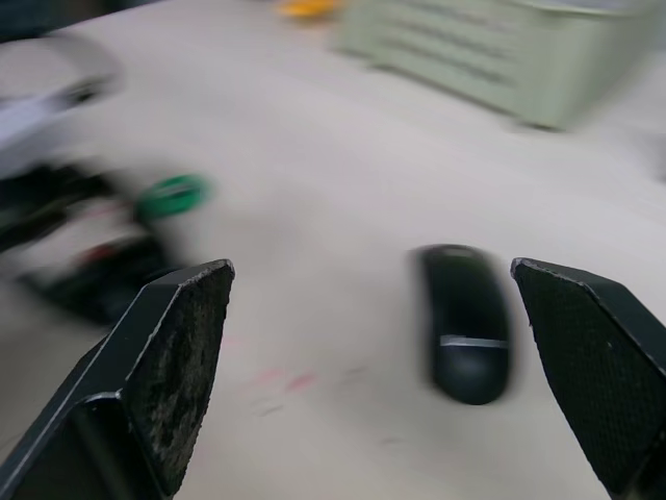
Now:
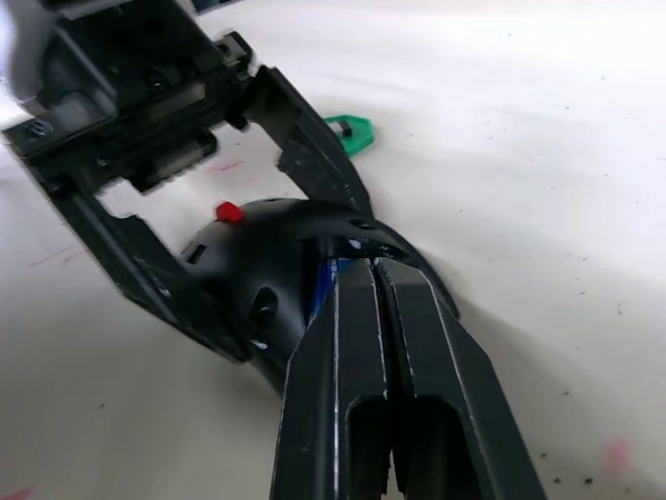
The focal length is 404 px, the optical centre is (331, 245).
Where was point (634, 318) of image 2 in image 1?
[305, 320]
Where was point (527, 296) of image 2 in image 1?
[264, 309]
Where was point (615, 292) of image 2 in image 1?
[303, 307]
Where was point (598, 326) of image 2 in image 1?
[289, 324]
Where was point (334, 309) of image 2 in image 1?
on the gripper
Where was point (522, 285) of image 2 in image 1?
[264, 304]
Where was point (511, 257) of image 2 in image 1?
[264, 288]
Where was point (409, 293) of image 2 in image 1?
on the gripper
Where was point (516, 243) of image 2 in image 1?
[269, 280]
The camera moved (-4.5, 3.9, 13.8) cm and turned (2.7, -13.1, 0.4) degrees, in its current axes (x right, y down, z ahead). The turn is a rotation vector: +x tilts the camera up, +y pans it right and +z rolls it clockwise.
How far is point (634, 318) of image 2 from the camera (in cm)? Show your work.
In image 1: (305, 320)
Lens distortion: too large to triangulate
Depth ≈ 11.4 cm
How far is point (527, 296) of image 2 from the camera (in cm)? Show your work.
In image 1: (264, 309)
Lens distortion: small
Without the rotation = (264, 309) rotated by (-2.7, 13.1, -0.4) degrees = (357, 328)
Disparity in x = 357 - 527 = -170 px
Pixels from centre = 357 - 331 = 26 px
Depth = (focal length · move right - pixels from centre · move ahead) / disparity = (404 · (-4.5) - 26 · 13.8) / (-170) = (-1818 - 358.8) / (-170) = -2176.8 / (-170) = 12.8 cm
